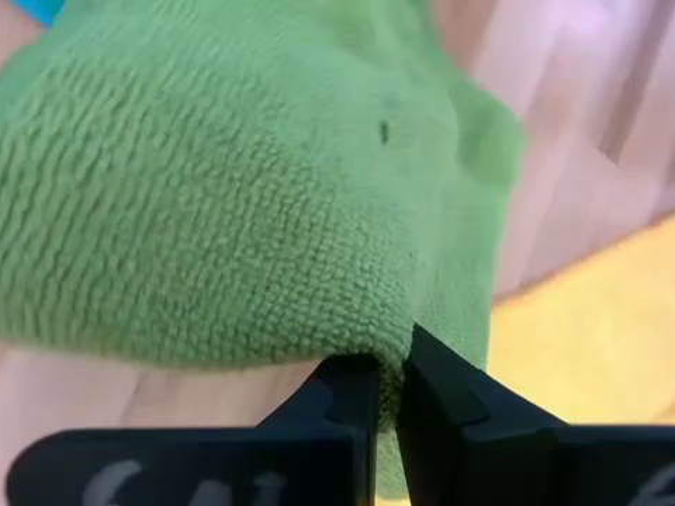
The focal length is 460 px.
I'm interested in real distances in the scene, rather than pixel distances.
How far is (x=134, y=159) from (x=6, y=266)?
0.028 m

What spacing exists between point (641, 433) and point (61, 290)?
3.37 inches

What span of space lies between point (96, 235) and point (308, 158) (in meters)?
0.044

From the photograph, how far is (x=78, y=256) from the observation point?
0.080 meters

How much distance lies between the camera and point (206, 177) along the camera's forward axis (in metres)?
0.087

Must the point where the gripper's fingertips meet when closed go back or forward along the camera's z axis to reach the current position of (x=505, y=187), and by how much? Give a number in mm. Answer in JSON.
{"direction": "forward", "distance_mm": 109}

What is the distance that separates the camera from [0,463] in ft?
0.509

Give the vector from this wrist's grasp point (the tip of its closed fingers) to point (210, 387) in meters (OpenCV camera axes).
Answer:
(-0.062, 0.035, 0.076)

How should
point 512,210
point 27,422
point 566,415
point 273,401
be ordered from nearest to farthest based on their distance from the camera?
point 27,422 → point 273,401 → point 512,210 → point 566,415

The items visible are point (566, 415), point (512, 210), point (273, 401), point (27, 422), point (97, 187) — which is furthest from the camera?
point (566, 415)

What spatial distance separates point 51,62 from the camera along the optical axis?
8.1 centimetres

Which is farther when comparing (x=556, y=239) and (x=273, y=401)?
(x=556, y=239)

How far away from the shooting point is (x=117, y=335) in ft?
0.279

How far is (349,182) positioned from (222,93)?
0.032 m

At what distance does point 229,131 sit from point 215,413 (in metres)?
0.137

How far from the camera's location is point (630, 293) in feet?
0.996

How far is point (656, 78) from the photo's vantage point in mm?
301

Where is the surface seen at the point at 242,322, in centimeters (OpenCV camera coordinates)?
(-1.8, 1.3, 8.7)

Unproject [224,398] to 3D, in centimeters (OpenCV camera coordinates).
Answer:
(-4.7, 6.1, 18.9)

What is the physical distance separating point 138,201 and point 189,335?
1.06 inches

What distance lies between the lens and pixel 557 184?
0.268m

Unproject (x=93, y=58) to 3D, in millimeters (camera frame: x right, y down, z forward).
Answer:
(-45, -36, 84)

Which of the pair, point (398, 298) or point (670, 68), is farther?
point (670, 68)

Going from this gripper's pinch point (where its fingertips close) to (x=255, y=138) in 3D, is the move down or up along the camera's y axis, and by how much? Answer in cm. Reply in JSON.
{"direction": "up", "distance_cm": 4.3}

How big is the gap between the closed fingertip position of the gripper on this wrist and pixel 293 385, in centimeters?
10.5

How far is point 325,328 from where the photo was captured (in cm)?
8.5

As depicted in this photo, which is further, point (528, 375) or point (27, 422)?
point (528, 375)
